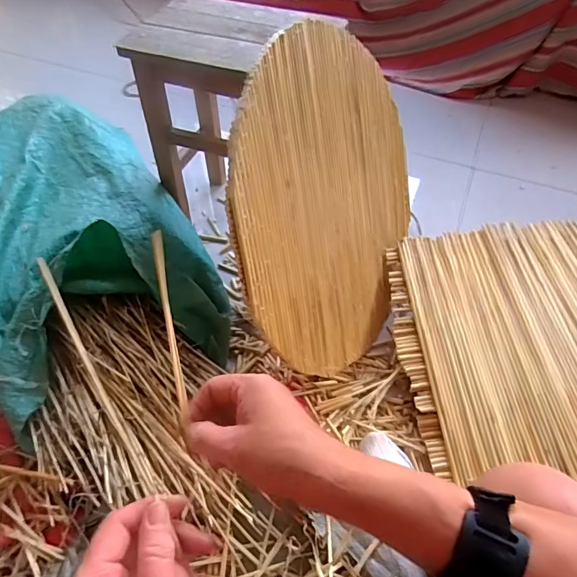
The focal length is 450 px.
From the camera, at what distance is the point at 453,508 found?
0.870ft

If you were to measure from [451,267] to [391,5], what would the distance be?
1.078 m

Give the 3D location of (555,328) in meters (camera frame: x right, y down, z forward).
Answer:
(0.523, 0.078, 0.876)

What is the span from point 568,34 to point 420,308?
3.530 ft

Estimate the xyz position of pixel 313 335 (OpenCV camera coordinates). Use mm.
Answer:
(40, 78, 733)

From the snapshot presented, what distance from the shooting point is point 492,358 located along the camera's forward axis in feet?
2.768

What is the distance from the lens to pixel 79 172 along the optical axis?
37.95 inches

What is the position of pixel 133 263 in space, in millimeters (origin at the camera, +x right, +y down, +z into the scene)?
(-272, -43, 784)

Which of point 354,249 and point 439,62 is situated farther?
point 439,62

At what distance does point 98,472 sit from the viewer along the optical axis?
2.219 ft

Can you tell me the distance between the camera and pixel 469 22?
144.9 centimetres

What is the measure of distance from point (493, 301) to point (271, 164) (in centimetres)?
55.8

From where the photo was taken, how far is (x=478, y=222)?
1.162 meters

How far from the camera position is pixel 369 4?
1549 millimetres

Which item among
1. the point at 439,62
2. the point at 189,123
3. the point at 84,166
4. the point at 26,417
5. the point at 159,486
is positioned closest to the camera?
the point at 159,486

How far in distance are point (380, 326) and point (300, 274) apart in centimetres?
34.1

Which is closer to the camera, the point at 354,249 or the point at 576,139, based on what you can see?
the point at 354,249

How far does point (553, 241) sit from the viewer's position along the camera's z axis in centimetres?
98.6

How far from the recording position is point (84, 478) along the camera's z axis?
0.673 meters

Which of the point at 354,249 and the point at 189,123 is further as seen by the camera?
the point at 189,123

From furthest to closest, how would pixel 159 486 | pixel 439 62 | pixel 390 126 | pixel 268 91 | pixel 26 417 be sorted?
pixel 439 62 > pixel 390 126 > pixel 26 417 > pixel 159 486 > pixel 268 91

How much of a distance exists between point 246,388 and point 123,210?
70.6cm

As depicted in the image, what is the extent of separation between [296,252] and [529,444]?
52.4 centimetres
